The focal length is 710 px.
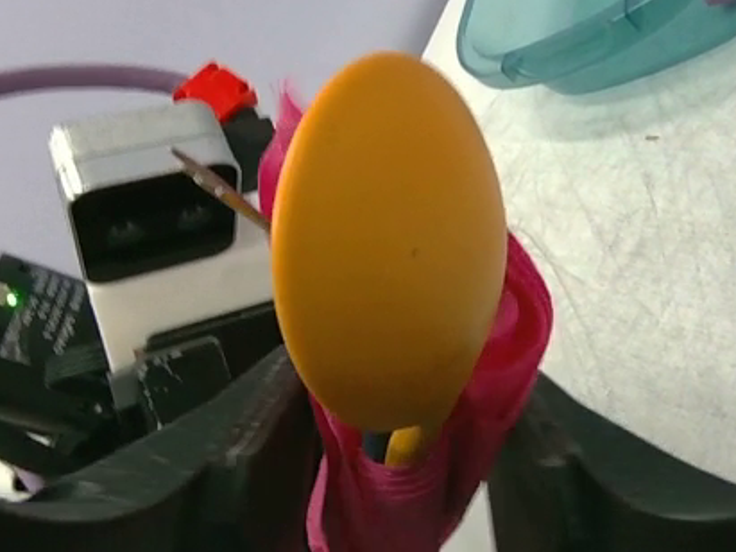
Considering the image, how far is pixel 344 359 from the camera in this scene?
8.4 centimetres

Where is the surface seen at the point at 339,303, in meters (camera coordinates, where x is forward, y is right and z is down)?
(0.081, -0.003, 0.003)

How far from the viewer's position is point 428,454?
0.341 ft

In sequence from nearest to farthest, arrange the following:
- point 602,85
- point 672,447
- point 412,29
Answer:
point 672,447 → point 602,85 → point 412,29

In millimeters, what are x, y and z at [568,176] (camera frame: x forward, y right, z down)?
(501, 145, -72)

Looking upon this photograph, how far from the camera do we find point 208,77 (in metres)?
0.19

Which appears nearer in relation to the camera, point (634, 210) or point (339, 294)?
point (339, 294)

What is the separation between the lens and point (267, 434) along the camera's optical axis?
0.369 feet

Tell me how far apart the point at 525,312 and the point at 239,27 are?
697 millimetres

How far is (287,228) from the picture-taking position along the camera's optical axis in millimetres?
78

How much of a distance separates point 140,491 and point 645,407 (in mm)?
347

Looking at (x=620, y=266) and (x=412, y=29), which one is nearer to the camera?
(x=620, y=266)

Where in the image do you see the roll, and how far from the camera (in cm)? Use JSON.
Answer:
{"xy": [421, 534], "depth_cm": 11.5}

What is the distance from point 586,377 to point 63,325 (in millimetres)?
290

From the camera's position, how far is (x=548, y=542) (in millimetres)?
103

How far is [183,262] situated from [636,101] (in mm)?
380

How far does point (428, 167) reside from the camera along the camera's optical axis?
0.08m

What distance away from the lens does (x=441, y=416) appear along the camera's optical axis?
9.6cm
